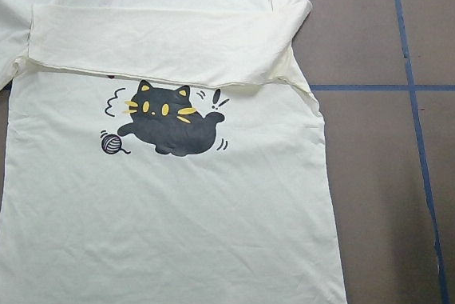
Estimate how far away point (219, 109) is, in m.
0.88
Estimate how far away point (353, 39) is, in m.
0.94
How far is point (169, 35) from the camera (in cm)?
93.0
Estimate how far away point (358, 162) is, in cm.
85.7
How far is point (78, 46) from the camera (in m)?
0.92
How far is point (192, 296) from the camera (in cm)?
78.4
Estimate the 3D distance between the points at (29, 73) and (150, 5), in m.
0.23
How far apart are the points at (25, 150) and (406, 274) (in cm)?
59.0
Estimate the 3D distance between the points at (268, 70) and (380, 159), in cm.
22.0
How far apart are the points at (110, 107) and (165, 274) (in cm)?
27.4
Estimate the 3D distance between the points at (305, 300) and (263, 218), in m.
0.13
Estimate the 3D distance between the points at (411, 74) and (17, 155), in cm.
64.2
